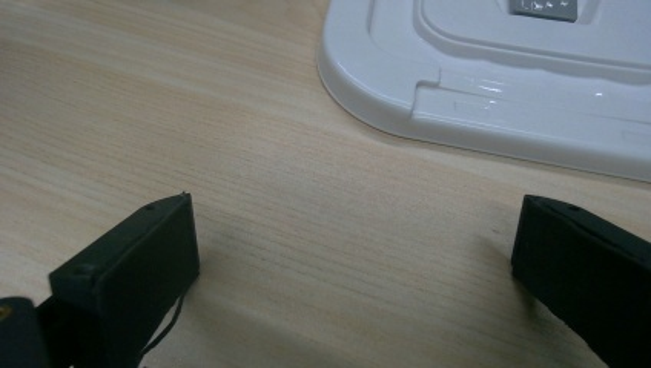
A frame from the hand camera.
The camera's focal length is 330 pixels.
how far is the surface at x=99, y=322 from the surface at x=513, y=331 in real life
Reply in plain English.
They're about 10cm apart.
Report the depth value at the surface at x=513, y=331. Reply in plain English.
9cm from the camera.
The surface at x=165, y=167 is how far from the camera? Reply in plain English.
About 11cm.
How far away does the surface at x=438, y=258 sit from the point where this was shot? Reply in plain English.
I'd estimate 10cm.
How far off is the surface at x=165, y=167 from the surface at x=68, y=120? Reply in plain English.
Somewhere around 5cm.
Could you work out the distance between the surface at x=438, y=258 and the surface at x=380, y=175? Reply in plain English.
Estimated: 3cm.
What's the depth to the surface at x=99, y=322? Reply in plain English.
Approximately 5cm.
